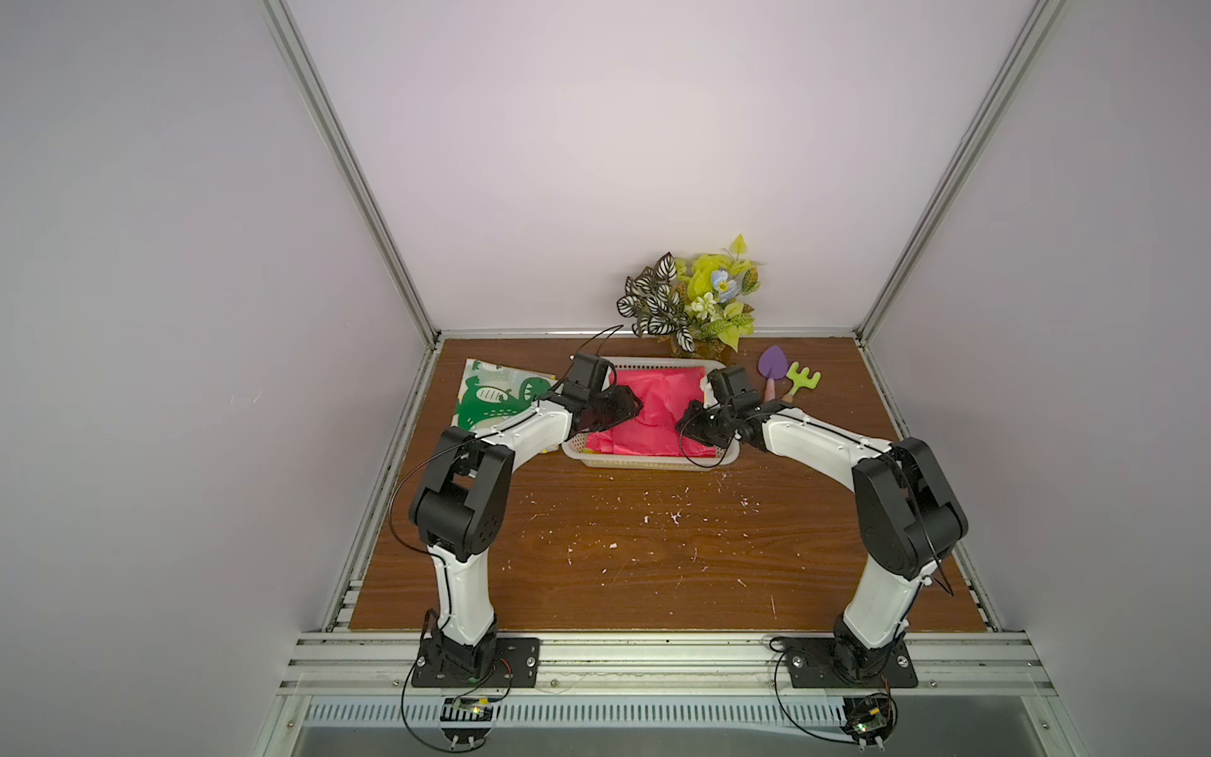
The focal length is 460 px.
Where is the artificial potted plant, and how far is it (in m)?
(700, 304), 0.960 m
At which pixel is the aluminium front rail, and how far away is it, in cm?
(750, 663), 76.1 cm
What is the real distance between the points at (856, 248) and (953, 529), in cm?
73.6
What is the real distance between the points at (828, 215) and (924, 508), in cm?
73.3
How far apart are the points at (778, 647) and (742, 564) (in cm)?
14.0
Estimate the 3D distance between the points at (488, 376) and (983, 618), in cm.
106.6
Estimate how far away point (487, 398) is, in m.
1.02
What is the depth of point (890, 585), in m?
0.55
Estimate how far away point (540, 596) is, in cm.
82.7
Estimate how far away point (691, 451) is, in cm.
92.5
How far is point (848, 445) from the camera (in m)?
0.56
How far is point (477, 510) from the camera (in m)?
0.51
